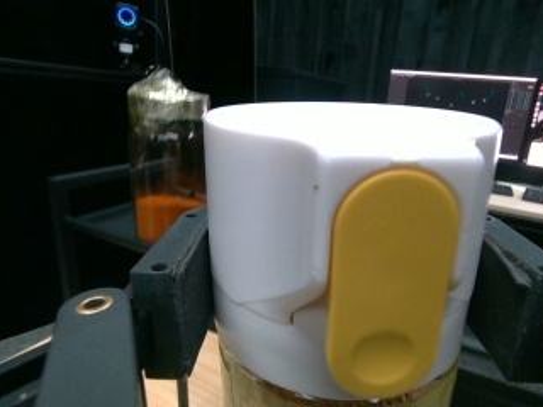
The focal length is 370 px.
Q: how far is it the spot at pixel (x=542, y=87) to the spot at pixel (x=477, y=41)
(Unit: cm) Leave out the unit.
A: 107.1
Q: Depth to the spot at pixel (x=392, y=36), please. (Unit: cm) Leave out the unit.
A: 256.6
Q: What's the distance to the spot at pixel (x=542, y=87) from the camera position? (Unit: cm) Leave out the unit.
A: 141.1
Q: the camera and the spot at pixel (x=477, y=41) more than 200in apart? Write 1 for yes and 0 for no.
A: 0
